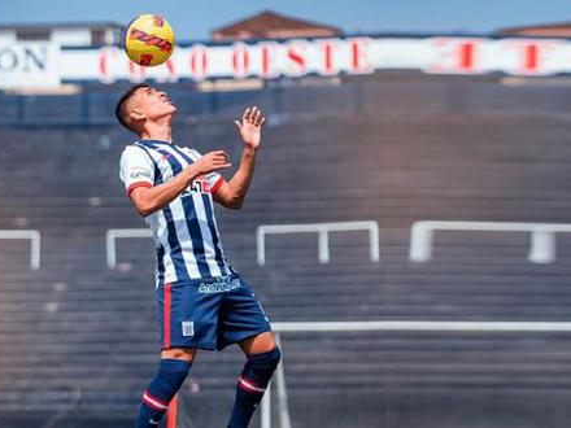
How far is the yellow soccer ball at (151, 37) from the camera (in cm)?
953.1
